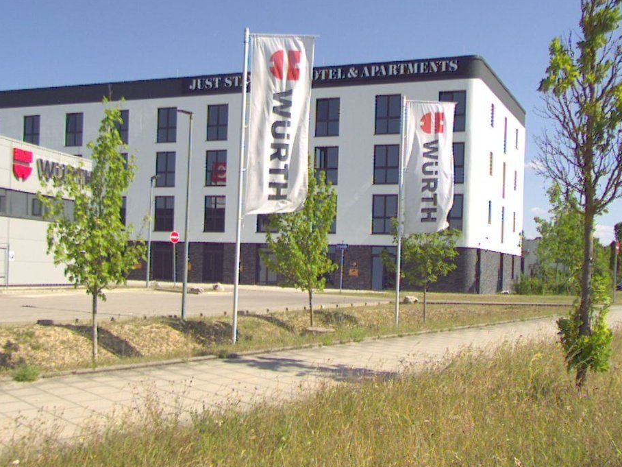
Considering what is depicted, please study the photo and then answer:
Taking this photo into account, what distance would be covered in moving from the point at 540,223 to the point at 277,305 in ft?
73.9

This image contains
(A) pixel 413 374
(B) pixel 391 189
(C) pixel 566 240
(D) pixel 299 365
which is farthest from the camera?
(C) pixel 566 240

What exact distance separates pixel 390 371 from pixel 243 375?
2017 millimetres

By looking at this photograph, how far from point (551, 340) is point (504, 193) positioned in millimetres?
42844

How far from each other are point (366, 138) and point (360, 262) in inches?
311

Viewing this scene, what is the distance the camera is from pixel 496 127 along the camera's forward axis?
47796 millimetres

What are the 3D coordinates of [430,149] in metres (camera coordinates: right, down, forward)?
(3.55, -2.42, 20.83)

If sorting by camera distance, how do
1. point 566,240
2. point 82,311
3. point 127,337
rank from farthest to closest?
point 566,240 > point 82,311 > point 127,337

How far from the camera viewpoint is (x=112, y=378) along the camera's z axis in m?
7.57

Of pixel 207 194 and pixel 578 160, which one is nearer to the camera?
pixel 578 160

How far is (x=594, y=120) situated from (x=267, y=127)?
8682mm

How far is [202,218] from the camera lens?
1917 inches

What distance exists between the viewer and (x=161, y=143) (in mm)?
49922

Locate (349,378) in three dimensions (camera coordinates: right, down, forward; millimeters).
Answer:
(453, 1693, 8265)

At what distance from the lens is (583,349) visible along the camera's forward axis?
7.76m

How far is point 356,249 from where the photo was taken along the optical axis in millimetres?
45263

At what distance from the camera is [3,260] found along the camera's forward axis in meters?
29.7

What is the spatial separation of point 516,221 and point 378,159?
571 inches

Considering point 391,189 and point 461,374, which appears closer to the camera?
point 461,374

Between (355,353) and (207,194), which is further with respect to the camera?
(207,194)

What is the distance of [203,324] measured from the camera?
19538 millimetres

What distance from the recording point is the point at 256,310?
23117 millimetres

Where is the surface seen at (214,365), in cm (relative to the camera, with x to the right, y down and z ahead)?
(-126, 164, 868)
